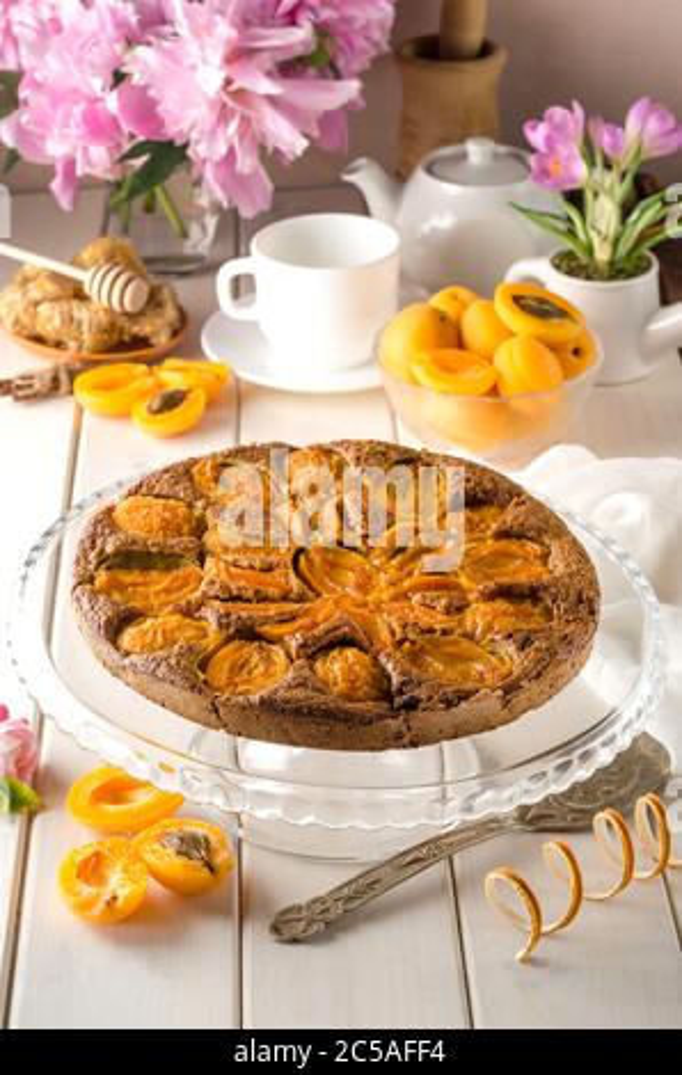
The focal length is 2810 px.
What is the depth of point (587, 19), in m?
2.015
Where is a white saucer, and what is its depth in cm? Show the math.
Pixel: (257, 367)
Opposite edges: (202, 337), (376, 387)
Apparent span = √((376 - 202)² + (387 - 337)²) = 181 px
Real span ≈ 11.5 cm
Distance = focal length × real span / apparent span = 2810 × 11.5 / 181 = 178.5 cm
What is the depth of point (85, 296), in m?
1.808
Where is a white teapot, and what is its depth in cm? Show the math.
Pixel: (458, 213)
Opposite edges: (342, 177), (550, 239)
Apparent span = √((550 - 342)² + (239 - 177)²) = 217 px
Real span ≈ 14.3 cm
Distance = focal length × real span / apparent span = 2810 × 14.3 / 217 = 185.2 cm
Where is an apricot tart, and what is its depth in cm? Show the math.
Pixel: (335, 598)
Opposite edges: (74, 579), (596, 611)
Apparent span = √((596 - 74)² + (611 - 579)²) = 523 px
Real span ≈ 25.6 cm
Distance = focal length × real span / apparent span = 2810 × 25.6 / 523 = 137.5 cm
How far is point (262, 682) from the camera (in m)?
1.326
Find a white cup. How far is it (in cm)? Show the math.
Pixel: (319, 289)
Opposite edges: (230, 316), (399, 255)
Apparent span = √((399 - 230)² + (316 - 255)²) = 180 px
Real span ≈ 11.3 cm
Distance = focal length × real span / apparent span = 2810 × 11.3 / 180 = 176.4 cm
